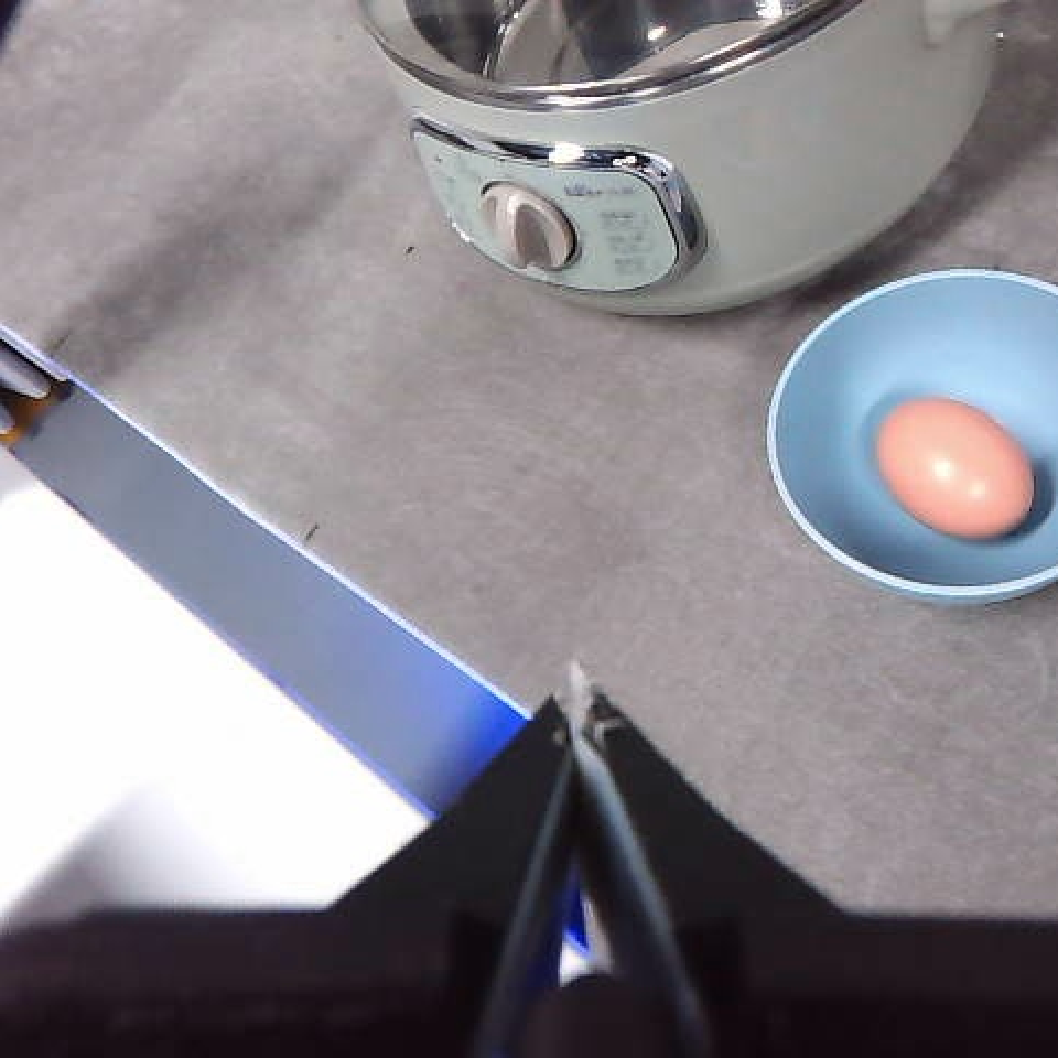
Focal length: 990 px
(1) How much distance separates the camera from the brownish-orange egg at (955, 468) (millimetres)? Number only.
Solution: 341
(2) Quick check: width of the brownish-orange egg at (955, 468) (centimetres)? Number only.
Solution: 5.8
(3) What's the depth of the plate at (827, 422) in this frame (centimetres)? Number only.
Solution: 36.8
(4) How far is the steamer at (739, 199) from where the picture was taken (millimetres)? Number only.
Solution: 352
